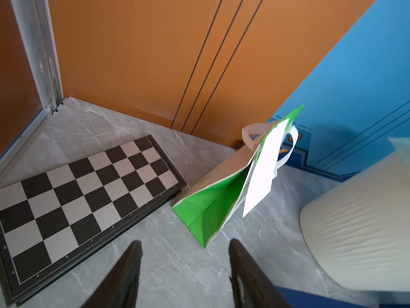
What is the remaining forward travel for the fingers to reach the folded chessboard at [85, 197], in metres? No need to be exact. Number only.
0.18
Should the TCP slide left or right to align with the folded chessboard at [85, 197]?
left
